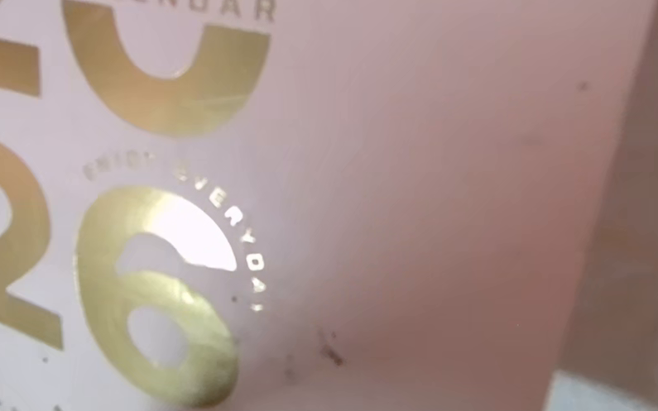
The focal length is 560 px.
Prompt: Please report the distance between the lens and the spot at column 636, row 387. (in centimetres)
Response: ~11.2 cm.

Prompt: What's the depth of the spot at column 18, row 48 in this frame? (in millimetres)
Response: ~83 mm.

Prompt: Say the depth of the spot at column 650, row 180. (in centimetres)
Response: ~9.9 cm.

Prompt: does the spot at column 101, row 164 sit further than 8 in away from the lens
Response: No.

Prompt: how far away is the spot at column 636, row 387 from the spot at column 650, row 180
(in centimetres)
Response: ~4.0 cm.

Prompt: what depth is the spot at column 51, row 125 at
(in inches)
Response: ~3.4 in.

